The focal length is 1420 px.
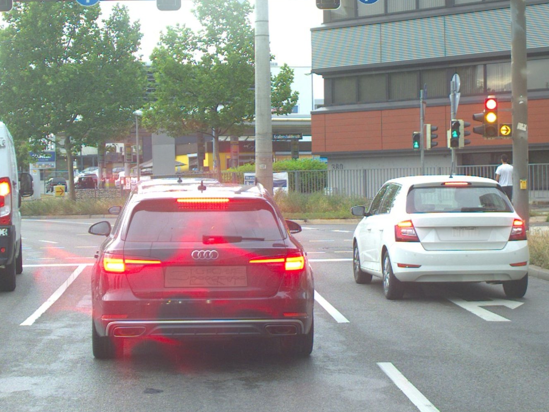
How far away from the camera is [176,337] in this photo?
10.6 meters

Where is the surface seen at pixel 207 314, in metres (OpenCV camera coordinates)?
(-0.50, 0.81, 10.61)

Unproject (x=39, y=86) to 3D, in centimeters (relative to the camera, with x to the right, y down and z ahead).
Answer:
(-1009, -509, 6074)

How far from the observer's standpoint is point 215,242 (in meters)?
10.7

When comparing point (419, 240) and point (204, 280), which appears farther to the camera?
point (419, 240)

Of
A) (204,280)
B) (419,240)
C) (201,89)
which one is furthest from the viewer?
(201,89)

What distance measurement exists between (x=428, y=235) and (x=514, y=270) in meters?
1.05

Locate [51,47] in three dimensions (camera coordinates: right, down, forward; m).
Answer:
(-9.46, -6.65, 59.72)

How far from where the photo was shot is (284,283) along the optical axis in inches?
421

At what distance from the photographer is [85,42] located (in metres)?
60.6

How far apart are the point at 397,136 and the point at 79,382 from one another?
5561 cm

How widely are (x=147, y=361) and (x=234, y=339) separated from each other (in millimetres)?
756

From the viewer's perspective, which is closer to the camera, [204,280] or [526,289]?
[204,280]

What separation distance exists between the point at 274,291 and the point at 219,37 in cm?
4292

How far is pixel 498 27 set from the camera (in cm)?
6150

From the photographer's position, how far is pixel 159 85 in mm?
64029

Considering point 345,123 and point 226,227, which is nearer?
point 226,227

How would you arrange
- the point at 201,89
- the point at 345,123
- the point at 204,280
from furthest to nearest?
the point at 345,123 > the point at 201,89 > the point at 204,280

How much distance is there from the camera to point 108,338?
417 inches

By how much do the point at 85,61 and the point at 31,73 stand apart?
2958mm

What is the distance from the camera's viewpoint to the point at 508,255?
16.2 m

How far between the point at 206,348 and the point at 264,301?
559 mm

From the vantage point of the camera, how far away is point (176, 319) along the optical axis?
10.6 m
